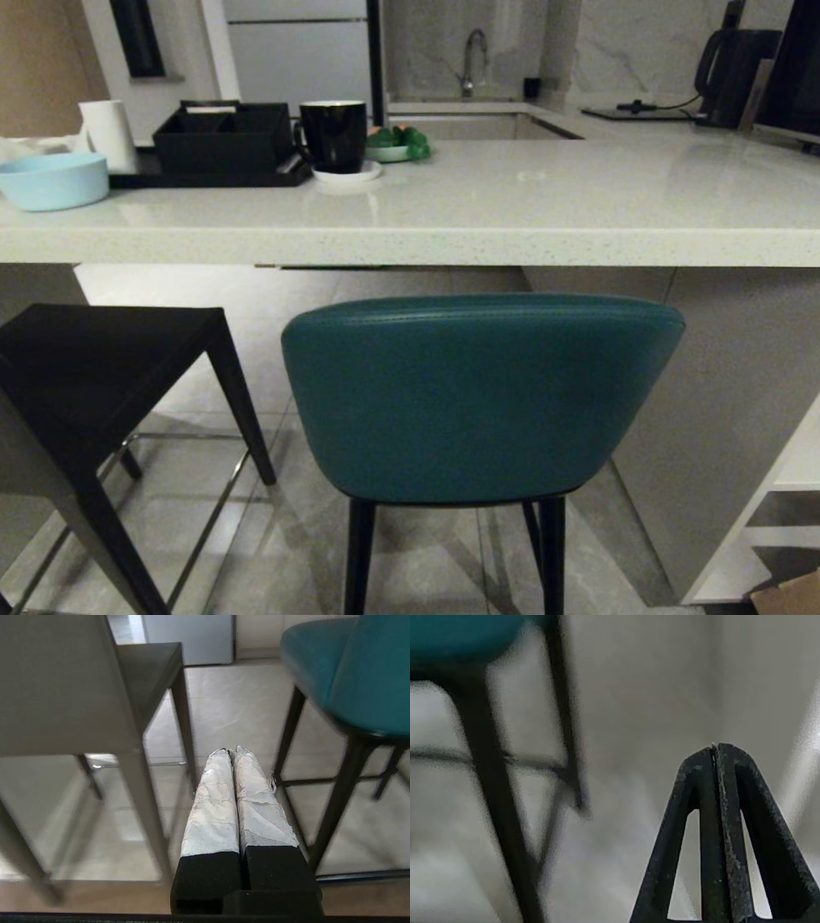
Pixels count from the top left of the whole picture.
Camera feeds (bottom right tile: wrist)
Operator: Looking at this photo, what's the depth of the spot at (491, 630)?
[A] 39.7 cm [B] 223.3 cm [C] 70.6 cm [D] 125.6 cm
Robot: [A]
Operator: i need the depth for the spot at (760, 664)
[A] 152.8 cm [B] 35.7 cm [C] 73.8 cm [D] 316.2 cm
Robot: [C]
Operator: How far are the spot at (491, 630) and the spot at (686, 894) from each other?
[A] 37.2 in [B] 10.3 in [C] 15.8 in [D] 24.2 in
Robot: [D]
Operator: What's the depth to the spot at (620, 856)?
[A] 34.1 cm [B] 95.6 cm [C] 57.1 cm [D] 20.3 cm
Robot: [B]
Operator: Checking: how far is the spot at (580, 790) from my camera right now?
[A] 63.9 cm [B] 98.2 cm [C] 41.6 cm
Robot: [B]
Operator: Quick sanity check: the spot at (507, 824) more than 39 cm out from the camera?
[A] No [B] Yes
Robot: [B]
